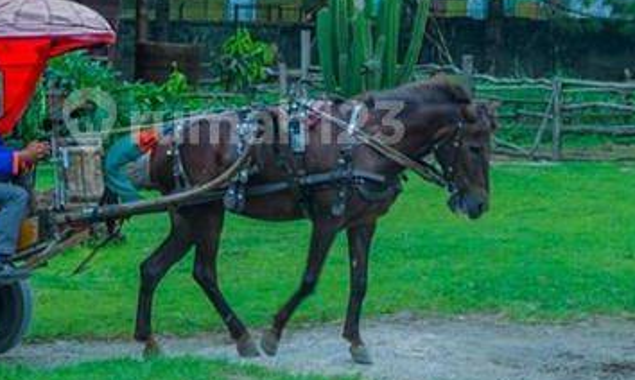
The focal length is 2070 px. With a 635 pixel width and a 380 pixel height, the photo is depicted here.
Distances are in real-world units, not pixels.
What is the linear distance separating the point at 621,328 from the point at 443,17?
26.1 metres

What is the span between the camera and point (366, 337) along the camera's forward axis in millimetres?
15047

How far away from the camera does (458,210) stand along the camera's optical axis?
45.8ft

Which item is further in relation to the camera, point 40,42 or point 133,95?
point 133,95

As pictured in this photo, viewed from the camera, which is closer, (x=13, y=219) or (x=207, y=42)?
(x=13, y=219)

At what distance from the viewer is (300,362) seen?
13873 mm

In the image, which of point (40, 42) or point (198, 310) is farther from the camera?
point (198, 310)

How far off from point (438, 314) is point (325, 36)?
8.66 meters

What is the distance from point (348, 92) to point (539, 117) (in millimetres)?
6918

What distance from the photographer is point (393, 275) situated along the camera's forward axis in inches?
708

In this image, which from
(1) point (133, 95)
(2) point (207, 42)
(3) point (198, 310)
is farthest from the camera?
(2) point (207, 42)

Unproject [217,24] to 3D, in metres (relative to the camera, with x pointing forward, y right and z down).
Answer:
(39.71, -1.92, -3.20)

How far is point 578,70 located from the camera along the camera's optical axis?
4166cm

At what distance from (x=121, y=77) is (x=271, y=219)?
1432 cm

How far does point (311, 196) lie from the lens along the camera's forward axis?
13925 millimetres

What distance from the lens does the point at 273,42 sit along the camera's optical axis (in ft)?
129

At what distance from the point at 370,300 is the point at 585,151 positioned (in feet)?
46.3

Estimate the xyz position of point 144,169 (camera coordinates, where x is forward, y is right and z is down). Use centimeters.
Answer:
(1419, -119, -14)

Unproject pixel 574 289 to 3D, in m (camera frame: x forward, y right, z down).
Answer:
(17.29, 2.14, 0.82)

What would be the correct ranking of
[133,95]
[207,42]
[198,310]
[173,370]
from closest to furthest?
[173,370]
[198,310]
[133,95]
[207,42]

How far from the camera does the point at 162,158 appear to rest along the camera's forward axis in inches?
559

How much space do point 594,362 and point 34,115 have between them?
11226mm

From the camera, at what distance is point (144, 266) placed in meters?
14.2
